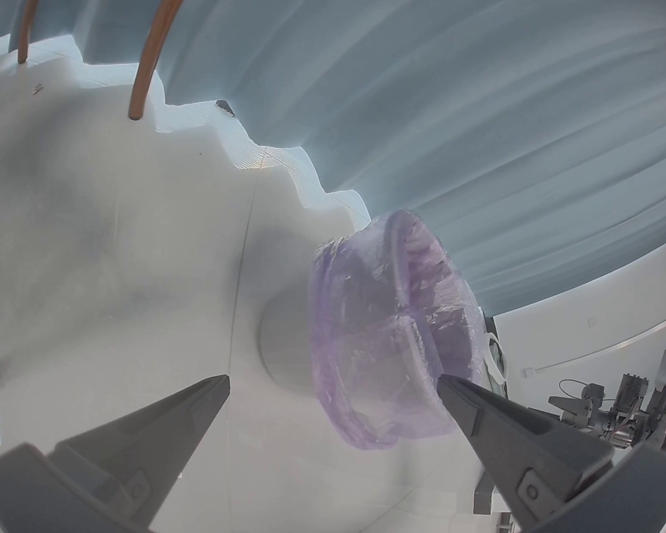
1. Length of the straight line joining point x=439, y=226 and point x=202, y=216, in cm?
72.2 cm
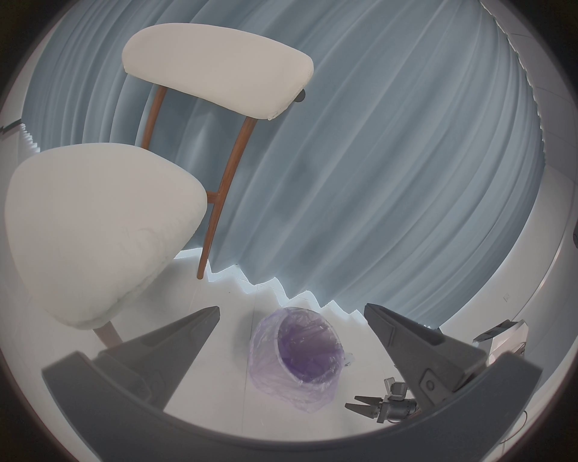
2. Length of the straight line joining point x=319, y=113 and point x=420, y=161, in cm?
44.1 cm
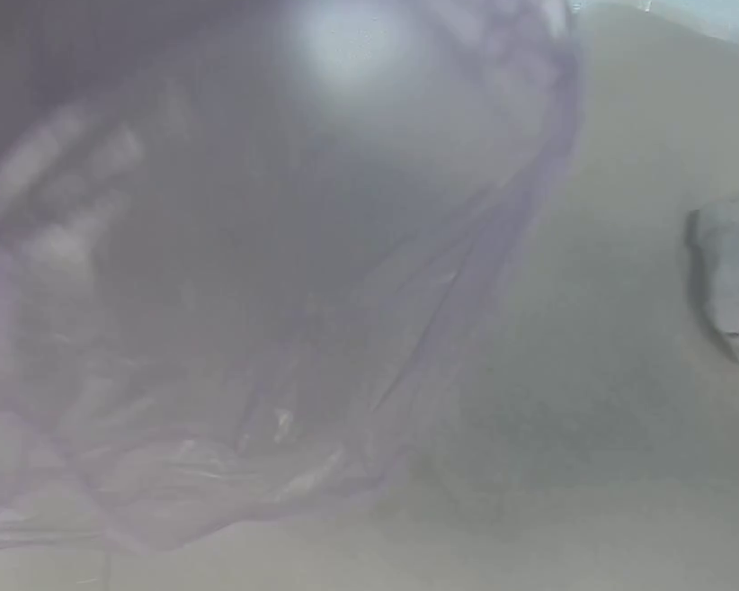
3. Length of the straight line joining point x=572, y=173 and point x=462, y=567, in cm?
25.5 cm
